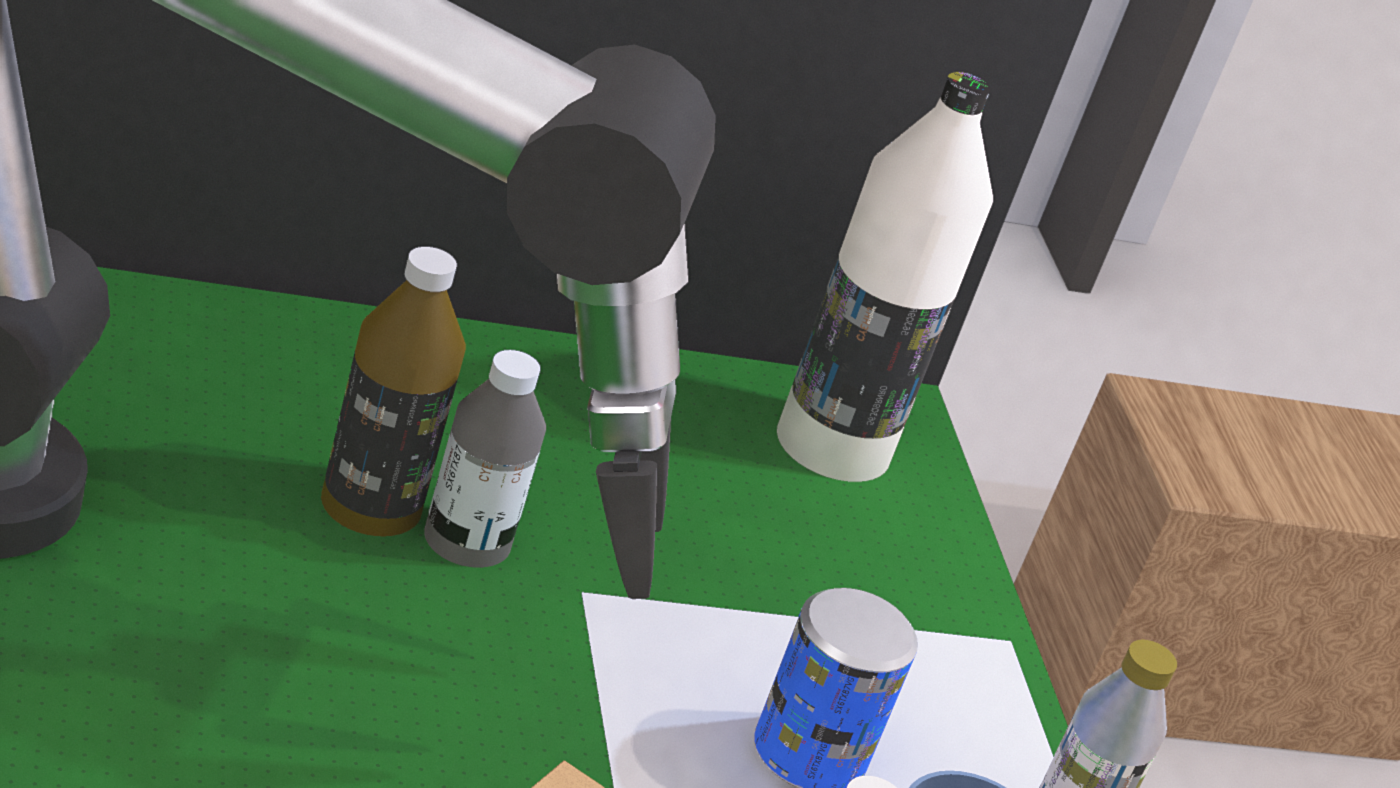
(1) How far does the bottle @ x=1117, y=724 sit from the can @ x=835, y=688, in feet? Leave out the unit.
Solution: 0.6
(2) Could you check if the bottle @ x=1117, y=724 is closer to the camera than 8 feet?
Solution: Yes.
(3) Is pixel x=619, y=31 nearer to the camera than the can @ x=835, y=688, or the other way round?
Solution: can @ x=835, y=688
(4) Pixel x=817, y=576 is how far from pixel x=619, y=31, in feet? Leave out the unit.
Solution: 1.3
